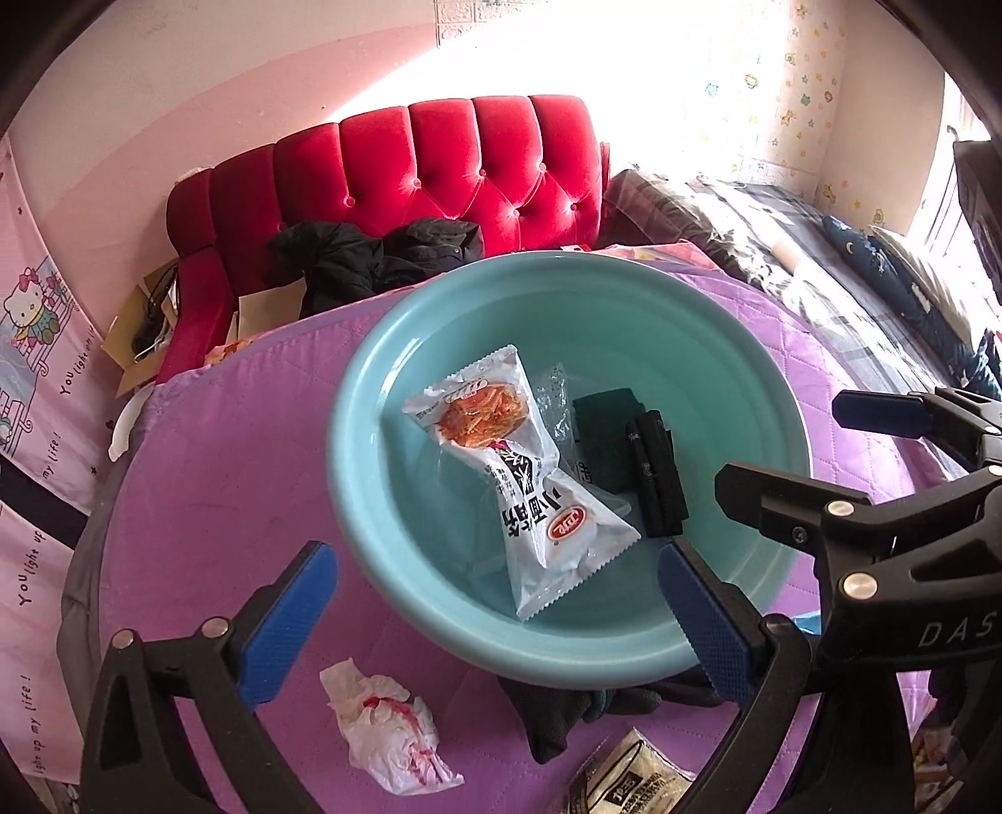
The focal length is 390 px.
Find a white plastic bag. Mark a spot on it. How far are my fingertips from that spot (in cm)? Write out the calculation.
Where the fingertips would meet: pixel (493, 533), depth ≈ 13.1 cm
White plastic bag: pixel (481, 414), depth ≈ 20.7 cm
Ahead = object depth − fingertip depth = 20.7 − 13.1 = 7.6 cm
Right of the fingertips ≈ -0.6 cm
Down from the fingertips ≈ -4.5 cm
Straight-line distance = √(ahead² + right² + down²) = √(7.6² + (-0.6)² + (-4.5)²) = 8.9 cm
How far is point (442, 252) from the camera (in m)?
0.829
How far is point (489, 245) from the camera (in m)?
0.985
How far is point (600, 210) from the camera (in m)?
1.095
